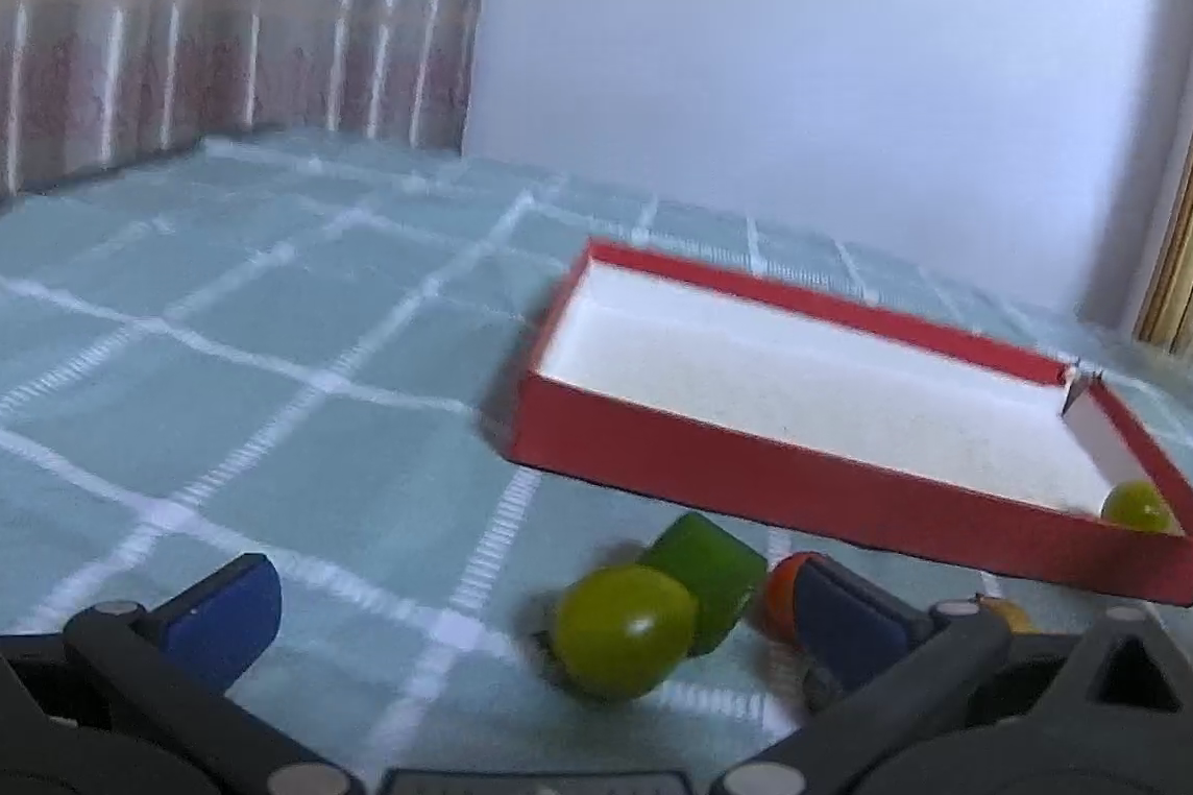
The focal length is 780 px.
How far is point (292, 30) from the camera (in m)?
0.993
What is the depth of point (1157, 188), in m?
0.879
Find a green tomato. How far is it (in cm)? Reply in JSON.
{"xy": [625, 623], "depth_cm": 17.3}
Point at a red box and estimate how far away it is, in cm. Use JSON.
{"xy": [689, 383], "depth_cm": 35.4}
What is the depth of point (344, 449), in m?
0.262
